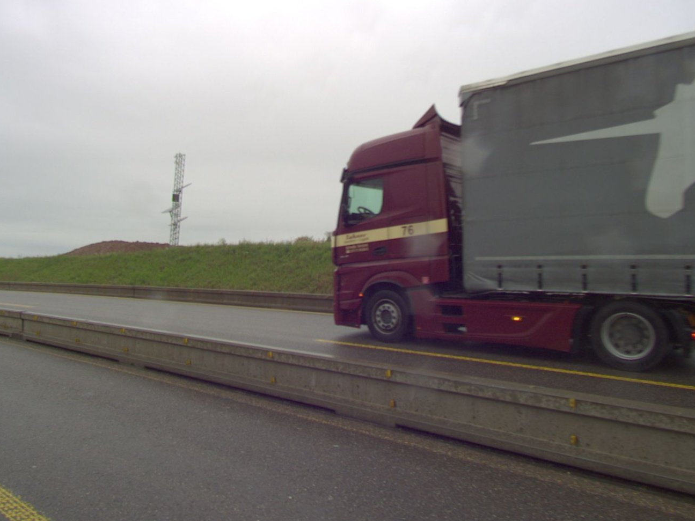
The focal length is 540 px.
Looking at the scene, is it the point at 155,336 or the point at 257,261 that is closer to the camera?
the point at 155,336

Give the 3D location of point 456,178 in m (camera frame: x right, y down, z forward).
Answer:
(1.72, -1.26, 8.59)

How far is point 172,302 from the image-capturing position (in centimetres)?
1894

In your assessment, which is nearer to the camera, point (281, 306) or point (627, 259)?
point (627, 259)

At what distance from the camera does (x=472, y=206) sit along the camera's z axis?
8356 mm

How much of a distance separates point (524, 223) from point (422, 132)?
2340mm

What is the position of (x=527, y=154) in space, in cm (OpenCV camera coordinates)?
(257, -148, 780)

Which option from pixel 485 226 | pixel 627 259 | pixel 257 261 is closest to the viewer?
pixel 627 259

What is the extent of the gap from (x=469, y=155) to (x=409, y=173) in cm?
108

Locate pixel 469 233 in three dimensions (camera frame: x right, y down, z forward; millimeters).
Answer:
(1874, -409, 8390)

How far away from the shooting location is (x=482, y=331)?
8186 mm

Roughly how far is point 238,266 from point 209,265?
2.37 meters

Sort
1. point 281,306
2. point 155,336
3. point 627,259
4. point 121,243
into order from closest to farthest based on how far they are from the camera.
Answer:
point 627,259 → point 155,336 → point 281,306 → point 121,243

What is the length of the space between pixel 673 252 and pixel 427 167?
3.66m

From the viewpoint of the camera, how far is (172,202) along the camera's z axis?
5172cm

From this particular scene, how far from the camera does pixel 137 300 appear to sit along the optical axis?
20.3 m

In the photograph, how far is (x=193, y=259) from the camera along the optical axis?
32297 mm

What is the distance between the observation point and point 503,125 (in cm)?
807

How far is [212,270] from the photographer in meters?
29.8

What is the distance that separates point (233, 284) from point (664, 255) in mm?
22580

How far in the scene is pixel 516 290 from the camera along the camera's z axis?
8551 mm

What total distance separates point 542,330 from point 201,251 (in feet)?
94.1

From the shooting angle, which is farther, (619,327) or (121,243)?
(121,243)
